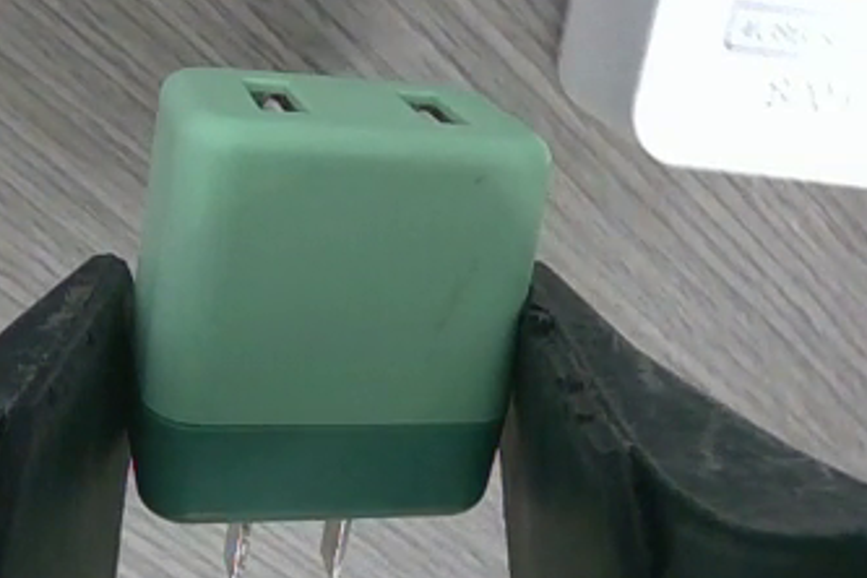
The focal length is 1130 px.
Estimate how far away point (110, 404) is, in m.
0.12
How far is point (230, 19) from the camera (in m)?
0.18
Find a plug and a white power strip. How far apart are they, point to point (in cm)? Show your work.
Plug: pixel (344, 206), depth: about 11.2 cm
White power strip: pixel (865, 24), depth: about 16.8 cm
Gap across the image: about 8.3 cm
Depth gap = 16.8 - 11.2 = 5.6 cm
Total distance = sqrt(gap across the image^2 + depth gap^2) = sqrt(8.3^2 + 5.6^2) = 10.0 cm
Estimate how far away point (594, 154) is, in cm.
20.2
